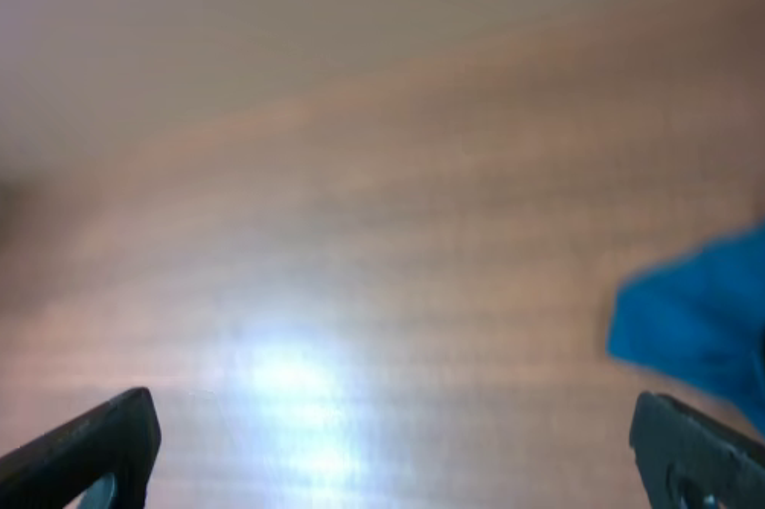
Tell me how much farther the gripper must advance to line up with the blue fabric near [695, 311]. 202 millimeters.
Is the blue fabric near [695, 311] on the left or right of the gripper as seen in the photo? Right.
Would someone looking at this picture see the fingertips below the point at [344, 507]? No.
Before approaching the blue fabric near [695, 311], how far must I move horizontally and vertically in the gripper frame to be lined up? Right by 189 millimeters, down by 110 millimeters.
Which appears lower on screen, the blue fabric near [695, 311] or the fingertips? The fingertips.
